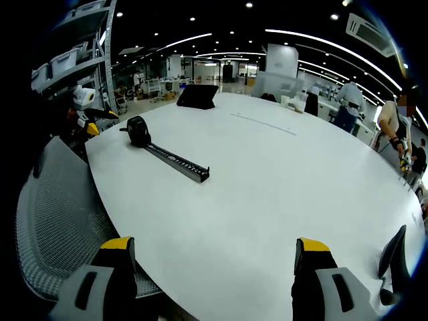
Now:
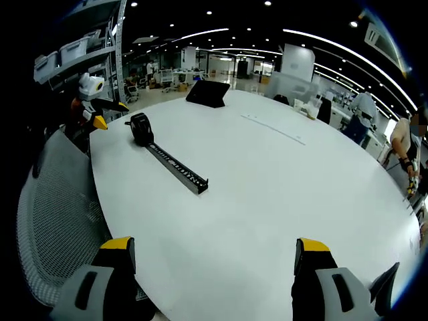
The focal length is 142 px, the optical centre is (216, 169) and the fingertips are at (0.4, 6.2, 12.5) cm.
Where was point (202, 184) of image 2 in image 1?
[204, 172]
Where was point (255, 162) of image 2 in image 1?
[250, 152]
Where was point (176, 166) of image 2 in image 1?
[176, 160]
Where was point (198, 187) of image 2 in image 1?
[201, 176]
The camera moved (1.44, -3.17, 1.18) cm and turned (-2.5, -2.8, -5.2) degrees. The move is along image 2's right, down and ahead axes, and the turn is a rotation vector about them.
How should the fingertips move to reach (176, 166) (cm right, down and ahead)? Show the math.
Same point in image 1: (176, 160)
Lens distortion: small
Without the rotation = (176, 160) rotated by (2.5, 2.8, 5.2) degrees = (184, 151)
Parallax in y = 151 - 166 = -15 px
Pixels from centre = 151 - 169 = -18 px
Depth = (focal length * move down - pixels from centre * move ahead) / parallax = (142 * (-3.17) - (-18) * 1.18) / (-15) = (-450.14 - (-21.24)) / (-15) = -428.9 / (-15) = 28.6 cm
Right of the camera: about -8.3 cm
Down from the camera: about -0.7 cm
From the fingertips = (right, down, depth) - fingertips = (-8.3, -0.7, 28.6) - (0.4, 6.2, 12.5) = (-8.7, -6.9, 16.1) cm
Would closing now pinch that exact spot? no
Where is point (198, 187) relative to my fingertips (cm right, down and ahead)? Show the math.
Same point in image 1: (201, 176)
Lens distortion: small
Without the rotation = (201, 176) rotated by (2.5, 2.8, 5.2) degrees = (208, 169)
Parallax in y = 169 - 187 = -18 px
Pixels from centre = 169 - 169 = 0 px
Depth = (focal length * move down - pixels from centre * move ahead) / parallax = (142 * (-3.17) - 0 * 1.18) / (-18) = (-450.14 - 0) / (-18) = -450.14 / (-18) = 25.0 cm
Right of the camera = (x - centre x) * depth / focal length = (198 - 216) * 25.0 / 142 = -3.2 cm
Down from the camera = (y - centre y) * depth / focal length = (187 - 169) * 25.0 / 142 = 3.2 cm
From the fingertips = (right, down, depth) - fingertips = (-3.2, 3.2, 25.0) - (0.4, 6.2, 12.5) = (-3.6, -3.0, 12.5) cm
Would closing now pinch that exact spot? no
